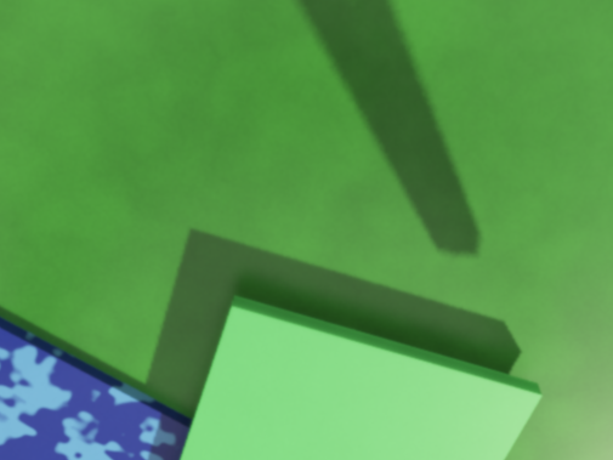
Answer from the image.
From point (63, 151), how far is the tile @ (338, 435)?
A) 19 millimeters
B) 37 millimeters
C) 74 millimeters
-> C
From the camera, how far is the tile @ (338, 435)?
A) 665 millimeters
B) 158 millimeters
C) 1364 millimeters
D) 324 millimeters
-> B
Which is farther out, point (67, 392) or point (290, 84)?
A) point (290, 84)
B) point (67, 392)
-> B
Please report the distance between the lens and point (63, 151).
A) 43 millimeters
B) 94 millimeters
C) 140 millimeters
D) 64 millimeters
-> C
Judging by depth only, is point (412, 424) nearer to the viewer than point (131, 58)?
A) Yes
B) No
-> B
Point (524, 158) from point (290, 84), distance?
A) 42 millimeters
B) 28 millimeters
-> A
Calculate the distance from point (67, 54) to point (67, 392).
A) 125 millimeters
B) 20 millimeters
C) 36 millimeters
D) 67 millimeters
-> D
